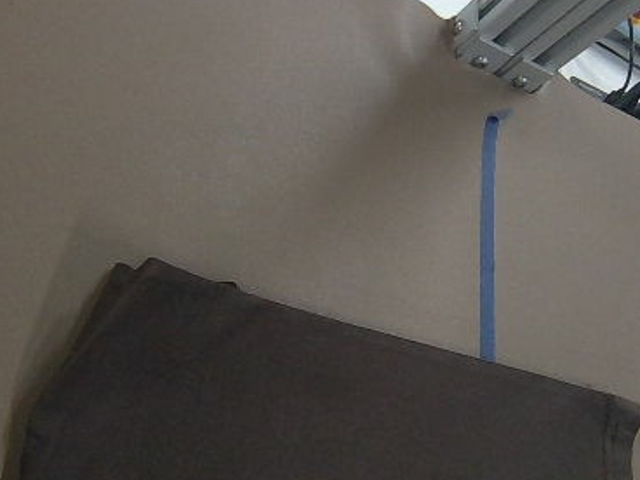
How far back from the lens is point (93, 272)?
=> 14 inches.
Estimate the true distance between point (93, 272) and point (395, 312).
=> 6 inches.
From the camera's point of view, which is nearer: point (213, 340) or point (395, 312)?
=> Point (213, 340).
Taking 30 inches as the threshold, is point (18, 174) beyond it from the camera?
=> No.
